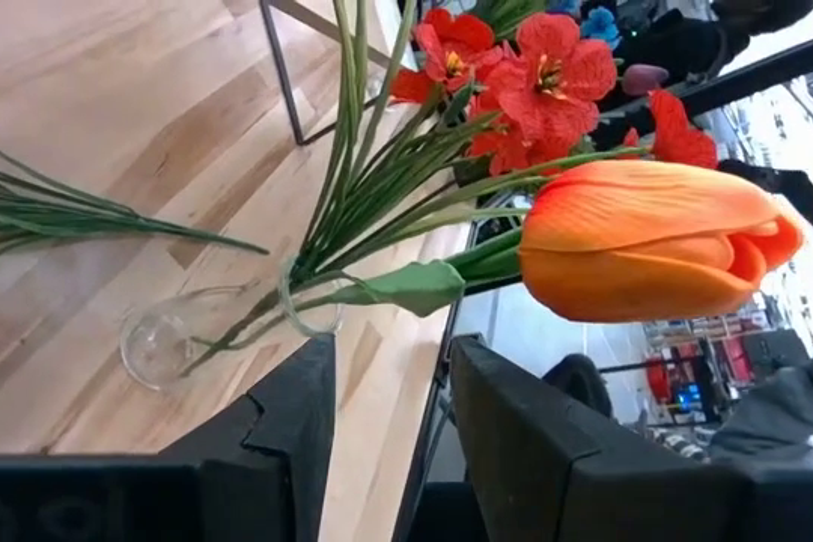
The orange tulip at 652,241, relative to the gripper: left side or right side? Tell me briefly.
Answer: right
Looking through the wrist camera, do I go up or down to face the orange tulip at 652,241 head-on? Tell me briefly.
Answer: The gripper should go up.
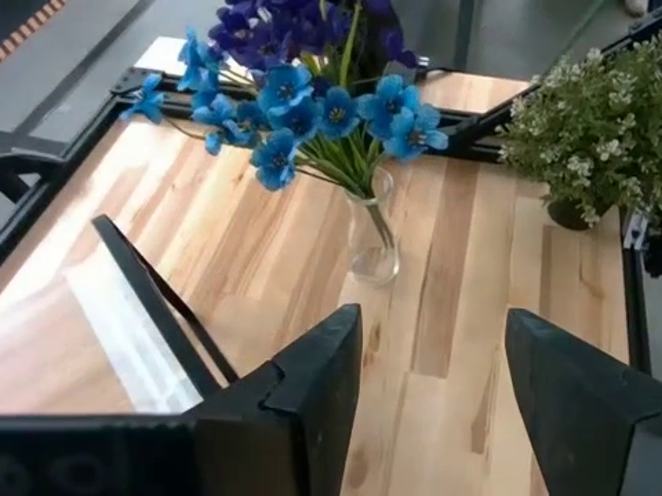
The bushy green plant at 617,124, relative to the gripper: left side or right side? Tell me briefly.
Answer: right
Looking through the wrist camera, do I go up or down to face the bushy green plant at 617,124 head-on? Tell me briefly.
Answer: The gripper should go up.
